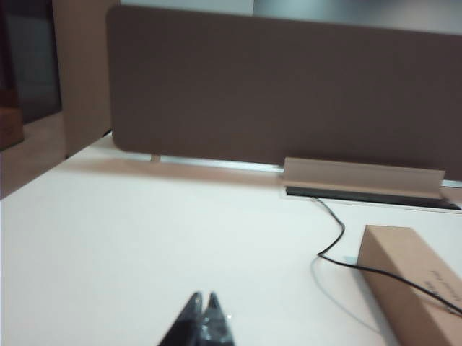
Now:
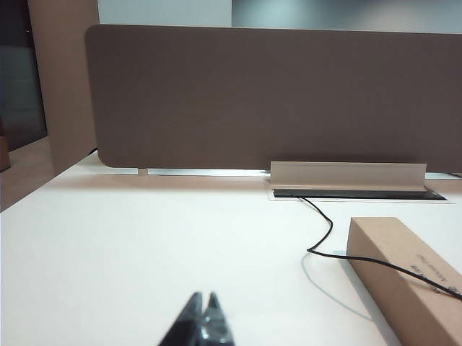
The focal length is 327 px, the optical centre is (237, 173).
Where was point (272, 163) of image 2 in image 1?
[287, 159]
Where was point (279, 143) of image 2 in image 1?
[295, 139]
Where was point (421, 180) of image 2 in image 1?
[437, 187]
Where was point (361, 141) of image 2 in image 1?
[379, 143]
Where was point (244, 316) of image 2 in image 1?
[251, 318]
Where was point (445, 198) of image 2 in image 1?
[459, 208]
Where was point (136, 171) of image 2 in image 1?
[148, 158]
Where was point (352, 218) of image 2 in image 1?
[367, 226]
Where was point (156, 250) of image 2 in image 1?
[165, 242]
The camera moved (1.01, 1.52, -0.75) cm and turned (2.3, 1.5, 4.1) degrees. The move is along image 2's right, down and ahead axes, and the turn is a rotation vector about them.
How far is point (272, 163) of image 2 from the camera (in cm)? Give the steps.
Match in image 1: (287, 159)
Lens distortion: small
Corrected for the turn = (287, 159) rotated by (-2.3, -1.5, -4.1) degrees = (278, 169)
Shift in x = 278 - 272 = 6 px, too small to triangulate
Depth ≈ 77.9 cm
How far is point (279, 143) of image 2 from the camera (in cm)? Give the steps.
Match in image 1: (295, 139)
Lens distortion: small
Corrected for the turn = (295, 139) rotated by (-2.3, -1.5, -4.1) degrees = (284, 149)
Shift in y = 149 - 143 = 6 px, too small to triangulate
Depth ≈ 78.9 cm
